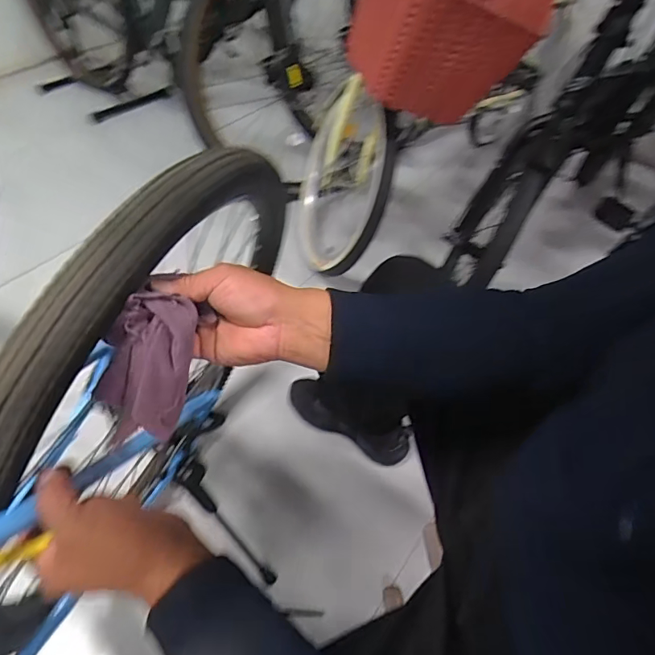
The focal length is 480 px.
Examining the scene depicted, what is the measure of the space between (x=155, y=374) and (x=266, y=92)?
1232mm

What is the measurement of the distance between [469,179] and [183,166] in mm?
1423

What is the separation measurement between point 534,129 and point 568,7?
842mm

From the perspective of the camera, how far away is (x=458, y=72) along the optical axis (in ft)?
2.886

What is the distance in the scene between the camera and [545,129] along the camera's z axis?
0.922m

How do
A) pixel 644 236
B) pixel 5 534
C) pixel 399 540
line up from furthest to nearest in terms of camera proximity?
pixel 644 236 > pixel 399 540 > pixel 5 534

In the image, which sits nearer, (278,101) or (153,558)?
(153,558)

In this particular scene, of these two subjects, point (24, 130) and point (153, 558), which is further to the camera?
point (24, 130)

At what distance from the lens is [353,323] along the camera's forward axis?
0.425 meters

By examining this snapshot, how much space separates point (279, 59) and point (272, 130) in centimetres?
19.8

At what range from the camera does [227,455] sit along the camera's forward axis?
0.959 metres

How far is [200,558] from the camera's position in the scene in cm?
34.5

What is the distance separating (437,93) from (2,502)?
0.928 metres

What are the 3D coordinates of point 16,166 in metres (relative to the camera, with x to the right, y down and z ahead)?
(-1.014, -0.526, 1.560)

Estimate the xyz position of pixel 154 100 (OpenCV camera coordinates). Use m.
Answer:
(-0.662, -0.872, 1.834)

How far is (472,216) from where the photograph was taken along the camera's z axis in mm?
1065

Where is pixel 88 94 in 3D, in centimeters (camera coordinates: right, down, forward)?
(-89.7, -87.6, 179.8)

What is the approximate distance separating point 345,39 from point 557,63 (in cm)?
68.2

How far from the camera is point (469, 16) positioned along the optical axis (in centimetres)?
78.0

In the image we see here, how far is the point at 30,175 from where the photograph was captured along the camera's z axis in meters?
1.592

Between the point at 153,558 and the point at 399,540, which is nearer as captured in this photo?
the point at 153,558

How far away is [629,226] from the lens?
1.271 metres

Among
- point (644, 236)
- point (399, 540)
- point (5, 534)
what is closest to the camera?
point (5, 534)
